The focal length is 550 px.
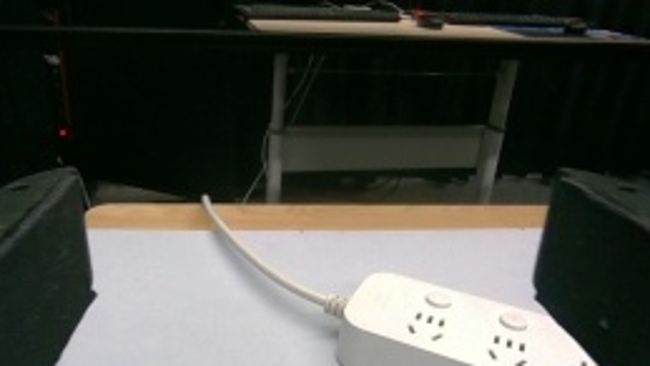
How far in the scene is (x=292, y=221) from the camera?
51.4 cm

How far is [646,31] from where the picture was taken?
8.185ft

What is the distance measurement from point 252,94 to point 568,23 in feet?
3.446

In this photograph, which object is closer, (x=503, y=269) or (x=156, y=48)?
(x=503, y=269)

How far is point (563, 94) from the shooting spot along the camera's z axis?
2.578 meters

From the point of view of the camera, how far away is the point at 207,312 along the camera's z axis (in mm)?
342

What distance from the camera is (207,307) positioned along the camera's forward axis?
0.347 meters

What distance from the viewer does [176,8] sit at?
184.7cm

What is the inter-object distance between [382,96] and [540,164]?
0.928m

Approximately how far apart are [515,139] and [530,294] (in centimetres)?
234.8

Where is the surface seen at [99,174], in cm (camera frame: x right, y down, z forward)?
(-87.6, -3.6, 203.7)

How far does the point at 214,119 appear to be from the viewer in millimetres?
1991

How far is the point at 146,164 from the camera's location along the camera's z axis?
6.684ft

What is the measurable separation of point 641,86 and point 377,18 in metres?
1.662

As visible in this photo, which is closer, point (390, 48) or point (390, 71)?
point (390, 48)

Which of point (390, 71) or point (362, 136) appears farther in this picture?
point (390, 71)

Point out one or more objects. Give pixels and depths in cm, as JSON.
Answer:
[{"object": "keyboard", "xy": [319, 11], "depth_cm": 154.9}, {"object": "power strip", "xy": [495, 364], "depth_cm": 27.4}]

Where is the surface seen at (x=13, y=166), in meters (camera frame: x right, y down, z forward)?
(-0.796, -0.044, 1.320)
